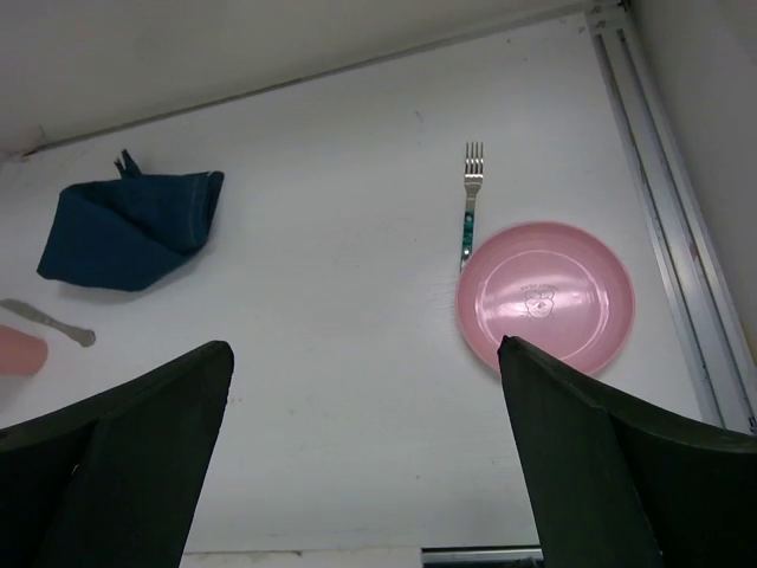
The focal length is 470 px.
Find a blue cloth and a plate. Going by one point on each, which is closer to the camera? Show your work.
Blue cloth: pixel (124, 231), depth ~ 66.3 cm
Plate: pixel (542, 283), depth ~ 57.2 cm
Comparison: 57.2 < 66.3
Closer to the camera: plate
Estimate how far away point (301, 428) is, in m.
0.590
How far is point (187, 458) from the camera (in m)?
0.116
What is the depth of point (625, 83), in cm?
63.5
